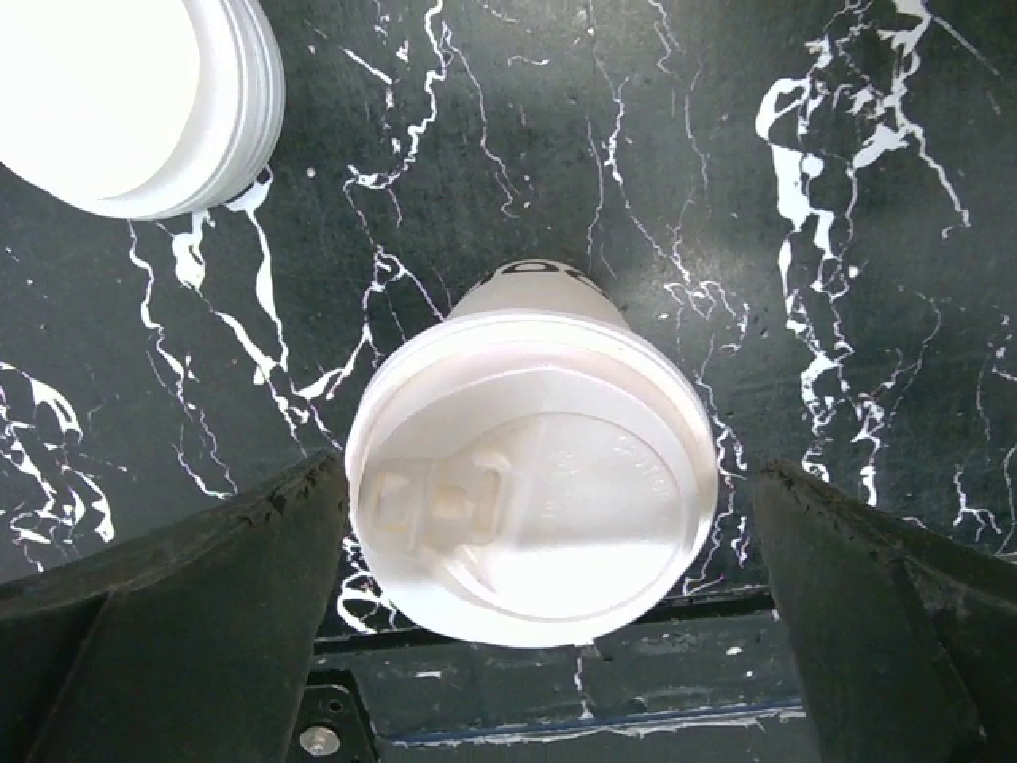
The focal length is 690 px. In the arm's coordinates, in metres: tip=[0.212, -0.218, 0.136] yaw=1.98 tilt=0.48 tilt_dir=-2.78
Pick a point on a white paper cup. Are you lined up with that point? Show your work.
White paper cup: pixel (531, 453)
Where the gripper would land: (548, 469)
Offset right in the picture ≈ -0.004 m
Offset up in the picture ≈ 0.004 m
Picture right, in the arm's axes = (cos(yaw), sin(yaw)) = (cos(1.98), sin(1.98)) = (-0.398, 0.917)
Picture up, in the arm's axes = (-sin(yaw), cos(yaw)) = (-0.917, -0.398)
Move = offset right × picture right + offset up × picture up = -0.004 × (-0.398, 0.917) + 0.004 × (-0.917, -0.398) = (-0.002, -0.005) m
Goal = tip + move = (0.212, -0.218) + (-0.002, -0.005) = (0.210, -0.223) m
Distance to move = √((-0.002)² + (-0.005)²) = 0.005 m
Lined up (within 0.02 m)? 0.005 < 0.02, so yes
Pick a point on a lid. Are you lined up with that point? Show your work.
Lid: pixel (73, 70)
Where the gripper would land: (548, 469)
Offset right in the picture ≈ -0.134 m
Offset up in the picture ≈ 0.081 m
Picture right, in the arm's axes = (cos(yaw), sin(yaw)) = (cos(1.98), sin(1.98)) = (-0.398, 0.917)
Picture up, in the arm's axes = (-sin(yaw), cos(yaw)) = (-0.917, -0.398)
Move = offset right × picture right + offset up × picture up = -0.134 × (-0.398, 0.917) + 0.081 × (-0.917, -0.398) = (-0.021, -0.155) m
Goal = tip + move = (0.212, -0.218) + (-0.021, -0.155) = (0.191, -0.373) m
Distance to move = √((-0.021)² + (-0.155)²) = 0.156 m
Lined up (within 0.02 m)? 0.156 ≥ 0.02, so no
